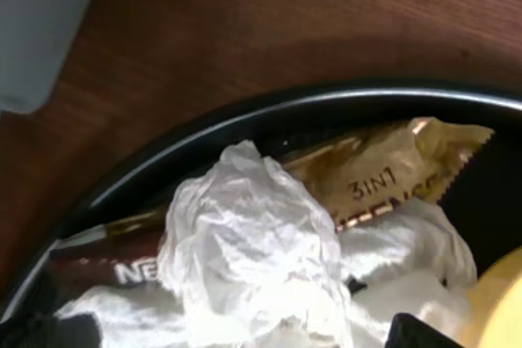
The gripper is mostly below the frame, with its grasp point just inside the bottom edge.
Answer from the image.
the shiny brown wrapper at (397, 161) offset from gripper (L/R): 6.7 cm to the right
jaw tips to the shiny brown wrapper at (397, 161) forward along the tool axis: 7.6 cm
